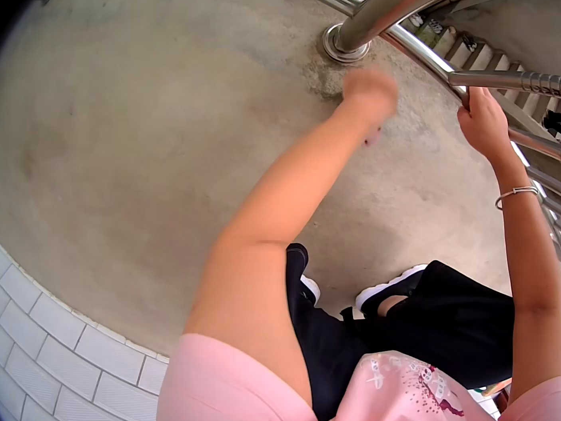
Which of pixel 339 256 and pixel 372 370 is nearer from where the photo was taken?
pixel 372 370

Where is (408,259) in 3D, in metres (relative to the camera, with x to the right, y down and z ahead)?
(0.327, 0.126, 0.566)

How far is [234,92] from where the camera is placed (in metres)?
0.409

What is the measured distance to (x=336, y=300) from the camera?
61.7 cm

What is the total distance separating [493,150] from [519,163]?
0.132ft

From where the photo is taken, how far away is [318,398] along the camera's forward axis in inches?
5.48

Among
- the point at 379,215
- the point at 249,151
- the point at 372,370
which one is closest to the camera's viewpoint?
the point at 372,370

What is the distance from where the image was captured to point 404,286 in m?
0.522

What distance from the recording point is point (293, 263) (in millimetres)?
361

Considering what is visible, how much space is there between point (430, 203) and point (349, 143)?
365 mm

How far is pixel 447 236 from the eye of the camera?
53.9 centimetres

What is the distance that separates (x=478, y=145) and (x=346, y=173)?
0.261 metres

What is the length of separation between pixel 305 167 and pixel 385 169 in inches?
11.52

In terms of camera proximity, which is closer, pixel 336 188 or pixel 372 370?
pixel 372 370

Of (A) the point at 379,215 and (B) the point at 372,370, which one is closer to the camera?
(B) the point at 372,370

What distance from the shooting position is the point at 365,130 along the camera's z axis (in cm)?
27.0

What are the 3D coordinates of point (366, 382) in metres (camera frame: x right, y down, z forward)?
(0.068, 0.148, 0.165)

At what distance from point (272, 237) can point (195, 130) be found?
316 mm

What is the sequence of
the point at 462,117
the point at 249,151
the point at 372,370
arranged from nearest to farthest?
the point at 372,370
the point at 462,117
the point at 249,151

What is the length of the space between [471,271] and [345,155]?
698 millimetres

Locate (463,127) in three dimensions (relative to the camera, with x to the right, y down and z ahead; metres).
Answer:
(0.242, -0.122, 0.255)

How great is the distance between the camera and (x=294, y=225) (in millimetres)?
239

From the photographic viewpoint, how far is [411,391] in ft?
0.452
